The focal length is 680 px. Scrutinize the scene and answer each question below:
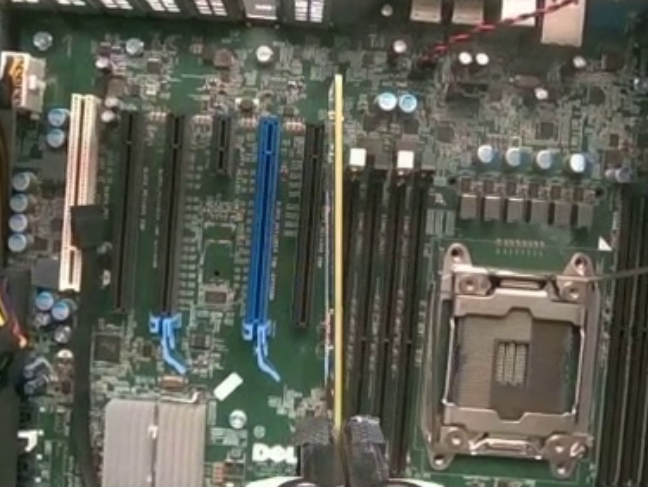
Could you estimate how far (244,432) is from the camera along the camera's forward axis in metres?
0.314

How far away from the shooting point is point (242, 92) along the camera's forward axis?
11.96 inches

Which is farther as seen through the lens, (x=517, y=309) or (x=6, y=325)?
(x=517, y=309)

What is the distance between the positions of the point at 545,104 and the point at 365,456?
0.222m

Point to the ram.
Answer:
(336,259)

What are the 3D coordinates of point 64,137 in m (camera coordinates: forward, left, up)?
(0.295, 0.115, 0.047)

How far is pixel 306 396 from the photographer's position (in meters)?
0.314

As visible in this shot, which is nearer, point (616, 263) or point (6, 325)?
point (6, 325)

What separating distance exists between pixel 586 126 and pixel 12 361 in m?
0.273

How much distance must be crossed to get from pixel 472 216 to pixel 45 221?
0.193 meters

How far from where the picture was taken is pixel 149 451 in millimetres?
305

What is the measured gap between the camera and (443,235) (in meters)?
0.311

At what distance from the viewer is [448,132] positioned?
308 millimetres

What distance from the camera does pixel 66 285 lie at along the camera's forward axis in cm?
29.1

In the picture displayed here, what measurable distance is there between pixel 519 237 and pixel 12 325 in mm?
219

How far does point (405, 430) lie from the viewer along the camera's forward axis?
1.028ft

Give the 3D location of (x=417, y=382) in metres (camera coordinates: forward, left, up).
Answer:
(0.314, -0.042, -0.063)
